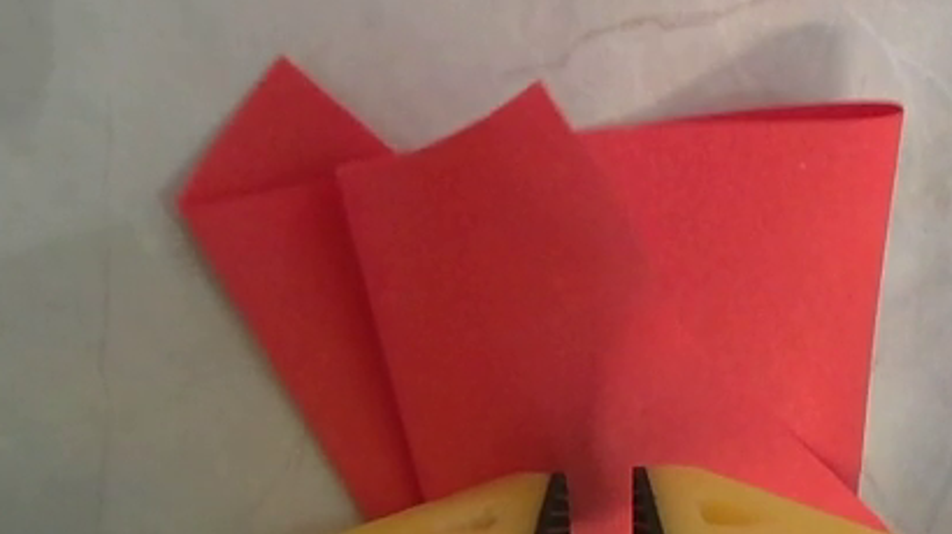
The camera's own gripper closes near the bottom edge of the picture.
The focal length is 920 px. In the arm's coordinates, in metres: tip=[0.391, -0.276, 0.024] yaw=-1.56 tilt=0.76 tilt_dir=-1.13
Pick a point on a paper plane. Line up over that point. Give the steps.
Paper plane: at (558, 279)
Spot straight below the gripper: (577, 499)
Offset right in the picture ≈ -0.003 m
Offset up in the picture ≈ 0.025 m
Picture right, in the arm's axes = (cos(yaw), sin(yaw)) = (cos(-1.56), sin(-1.56)) = (0.011, -1.000)
Picture up, in the arm's axes = (-sin(yaw), cos(yaw)) = (1.000, 0.011)
Move = offset right × picture right + offset up × picture up = -0.003 × (0.011, -1.000) + 0.025 × (1.000, 0.011) = (0.025, 0.003) m
Goal = tip + move = (0.391, -0.276) + (0.025, 0.003) = (0.416, -0.273) m
Distance to move = √(0.025² + 0.003²) = 0.025 m
Lined up before the move (within 0.02 m)? 0.025 ≥ 0.02, so no
